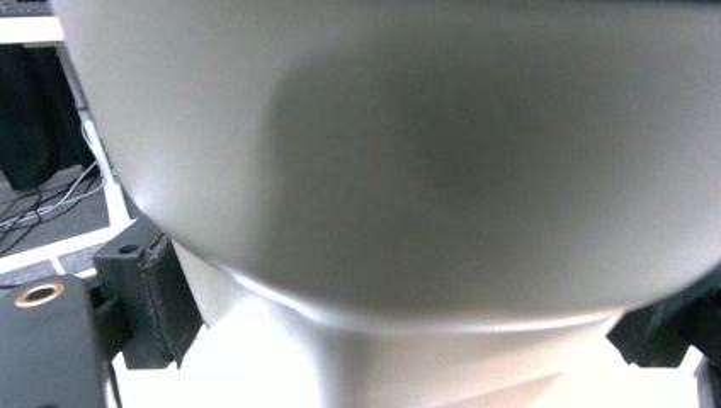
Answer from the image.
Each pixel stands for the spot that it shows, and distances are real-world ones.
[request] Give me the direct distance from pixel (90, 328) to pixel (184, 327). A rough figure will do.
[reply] It comes to 22 mm.
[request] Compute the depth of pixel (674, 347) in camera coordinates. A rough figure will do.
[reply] It's about 77 mm away.
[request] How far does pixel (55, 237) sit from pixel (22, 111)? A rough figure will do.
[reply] They're about 545 mm apart.
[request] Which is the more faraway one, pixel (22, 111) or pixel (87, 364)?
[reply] I'd go with pixel (22, 111).
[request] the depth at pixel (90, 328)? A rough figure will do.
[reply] Depth: 61 mm.
